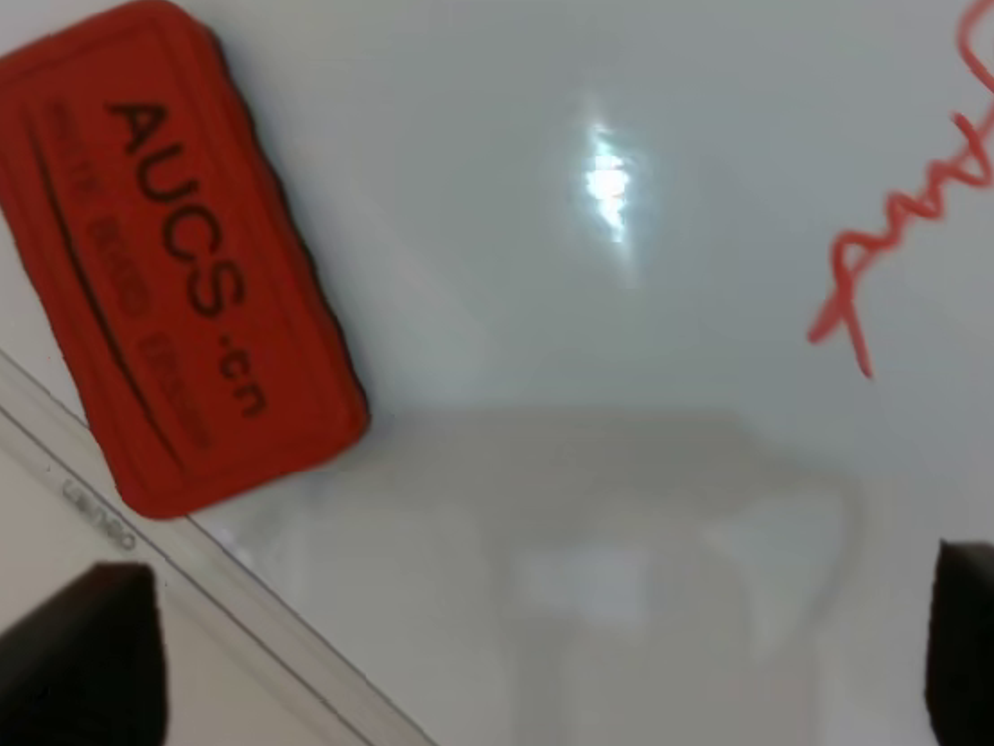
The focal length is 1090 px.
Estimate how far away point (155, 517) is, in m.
0.242
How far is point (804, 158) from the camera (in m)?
0.264
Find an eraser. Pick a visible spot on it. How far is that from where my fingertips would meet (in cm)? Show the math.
Where the fingertips would meet: at (536, 602), depth ≈ 12.0 cm
Eraser: at (169, 264), depth ≈ 24.0 cm
Forward = object depth − fingertip depth = 24.0 − 12.0 = 12.0 cm
Right of the fingertips ≈ -7.8 cm
Down from the fingertips ≈ -4.4 cm
Distance = √(forward² + right² + down²) = √(12.0² + (-7.8)² + (-4.4)²) = 15.0 cm
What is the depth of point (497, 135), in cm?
26.2
